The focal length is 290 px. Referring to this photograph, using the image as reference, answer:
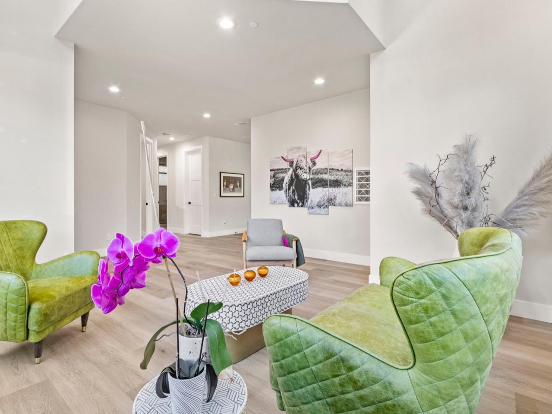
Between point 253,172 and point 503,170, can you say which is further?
point 253,172

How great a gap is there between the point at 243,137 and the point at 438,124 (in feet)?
18.0

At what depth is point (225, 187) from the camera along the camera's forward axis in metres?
7.93

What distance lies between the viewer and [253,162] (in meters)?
5.97

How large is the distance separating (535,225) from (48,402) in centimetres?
363

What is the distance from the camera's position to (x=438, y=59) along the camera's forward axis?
298 centimetres

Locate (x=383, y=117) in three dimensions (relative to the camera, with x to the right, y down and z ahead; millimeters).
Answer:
(1217, -1018, 3325)

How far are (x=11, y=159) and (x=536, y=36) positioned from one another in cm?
483

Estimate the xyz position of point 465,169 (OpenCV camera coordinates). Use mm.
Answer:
(1683, -335, 2632)

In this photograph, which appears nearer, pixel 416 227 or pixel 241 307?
pixel 241 307

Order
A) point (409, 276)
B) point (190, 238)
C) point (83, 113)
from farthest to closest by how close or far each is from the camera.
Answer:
point (190, 238) > point (83, 113) > point (409, 276)

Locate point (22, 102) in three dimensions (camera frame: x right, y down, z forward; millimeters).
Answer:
(-2459, -1007, 2685)

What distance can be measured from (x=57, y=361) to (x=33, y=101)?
2.46 meters

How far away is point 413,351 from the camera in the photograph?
82 centimetres

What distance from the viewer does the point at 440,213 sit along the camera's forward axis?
2799mm

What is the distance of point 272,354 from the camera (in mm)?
973

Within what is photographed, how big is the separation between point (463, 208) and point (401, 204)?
68 centimetres

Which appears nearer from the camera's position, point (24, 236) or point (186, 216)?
point (24, 236)

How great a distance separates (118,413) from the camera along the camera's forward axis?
1.36 m

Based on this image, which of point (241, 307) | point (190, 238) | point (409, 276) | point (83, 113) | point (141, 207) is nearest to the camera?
point (409, 276)

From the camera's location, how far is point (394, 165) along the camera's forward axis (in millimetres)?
3256

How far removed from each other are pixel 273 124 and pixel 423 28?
10.0 feet

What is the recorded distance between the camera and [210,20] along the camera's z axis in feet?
8.77
